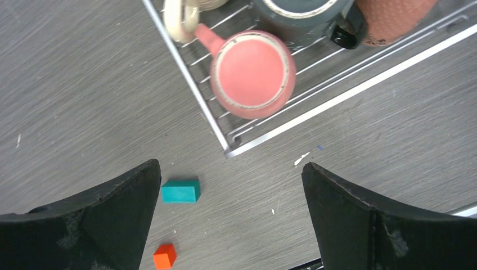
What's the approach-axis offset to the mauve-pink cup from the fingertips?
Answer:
7.4 centimeters
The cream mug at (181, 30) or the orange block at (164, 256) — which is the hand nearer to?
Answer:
the cream mug
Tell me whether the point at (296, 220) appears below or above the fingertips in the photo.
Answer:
below
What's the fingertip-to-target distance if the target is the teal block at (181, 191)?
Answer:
21.4 centimeters
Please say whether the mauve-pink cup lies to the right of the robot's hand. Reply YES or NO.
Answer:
YES
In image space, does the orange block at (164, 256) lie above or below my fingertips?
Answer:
below
